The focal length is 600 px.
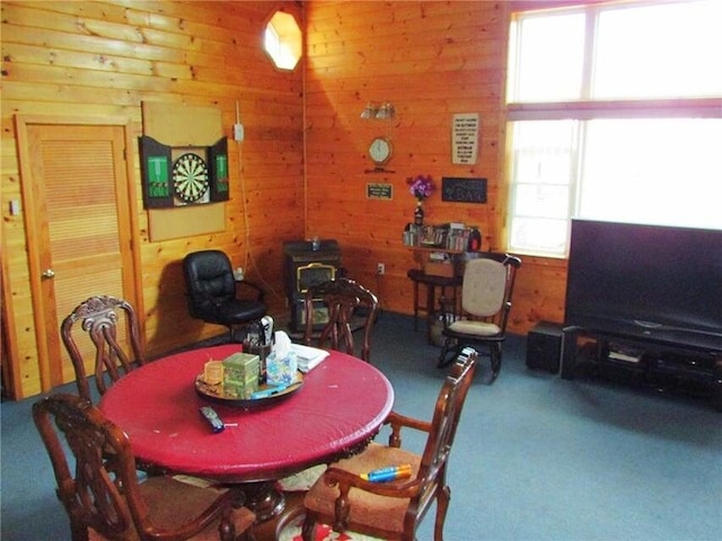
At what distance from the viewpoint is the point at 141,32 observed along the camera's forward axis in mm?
4711

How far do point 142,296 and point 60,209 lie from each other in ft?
3.30

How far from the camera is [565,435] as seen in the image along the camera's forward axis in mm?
3746

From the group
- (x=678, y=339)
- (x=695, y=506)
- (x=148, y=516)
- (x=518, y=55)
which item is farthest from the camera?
(x=518, y=55)

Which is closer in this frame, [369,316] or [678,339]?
[369,316]

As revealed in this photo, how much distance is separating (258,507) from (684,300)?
3269 millimetres

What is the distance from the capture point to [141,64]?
4.76m

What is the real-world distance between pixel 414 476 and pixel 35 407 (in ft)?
4.48

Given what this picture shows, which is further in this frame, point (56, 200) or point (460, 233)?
point (460, 233)

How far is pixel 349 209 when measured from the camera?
633 cm

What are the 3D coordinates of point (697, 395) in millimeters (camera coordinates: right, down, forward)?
(2355, 872, 4184)

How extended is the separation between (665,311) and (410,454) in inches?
105

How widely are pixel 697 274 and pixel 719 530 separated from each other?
1.91 meters

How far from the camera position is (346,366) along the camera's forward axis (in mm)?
2836

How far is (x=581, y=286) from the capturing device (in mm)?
4578

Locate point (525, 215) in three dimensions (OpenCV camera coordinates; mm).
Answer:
(1457, -486, 5312)

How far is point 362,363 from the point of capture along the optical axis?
114 inches

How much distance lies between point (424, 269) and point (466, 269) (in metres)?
0.77

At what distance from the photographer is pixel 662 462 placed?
3.41m

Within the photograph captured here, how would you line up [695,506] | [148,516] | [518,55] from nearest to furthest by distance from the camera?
1. [148,516]
2. [695,506]
3. [518,55]

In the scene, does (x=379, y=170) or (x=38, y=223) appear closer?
(x=38, y=223)

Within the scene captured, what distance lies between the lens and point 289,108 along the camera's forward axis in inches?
245

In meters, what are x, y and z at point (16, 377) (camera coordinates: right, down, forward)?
(-2.40, 0.74, 4.16)
